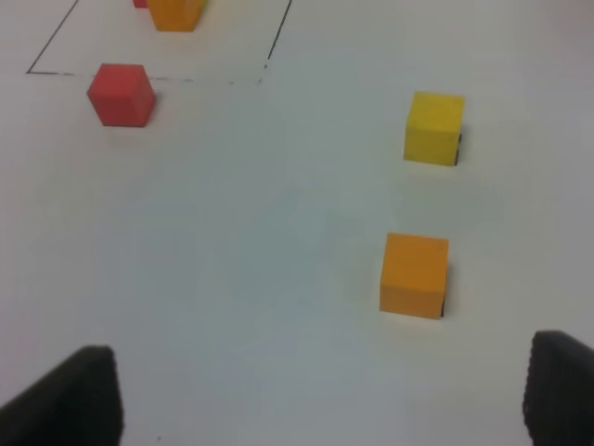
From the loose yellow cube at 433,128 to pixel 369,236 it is 3.7 in.
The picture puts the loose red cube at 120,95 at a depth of 18.0 in.
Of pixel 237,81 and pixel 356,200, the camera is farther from pixel 237,81.
